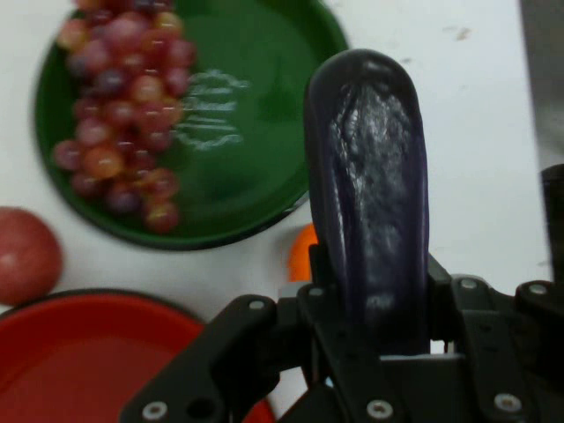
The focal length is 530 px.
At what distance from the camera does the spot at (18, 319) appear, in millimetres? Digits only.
318
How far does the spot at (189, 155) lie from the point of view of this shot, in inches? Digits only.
14.5
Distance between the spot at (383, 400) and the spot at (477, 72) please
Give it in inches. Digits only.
13.5
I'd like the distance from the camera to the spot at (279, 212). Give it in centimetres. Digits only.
33.4
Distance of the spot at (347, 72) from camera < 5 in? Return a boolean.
False
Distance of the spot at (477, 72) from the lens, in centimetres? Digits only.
38.6
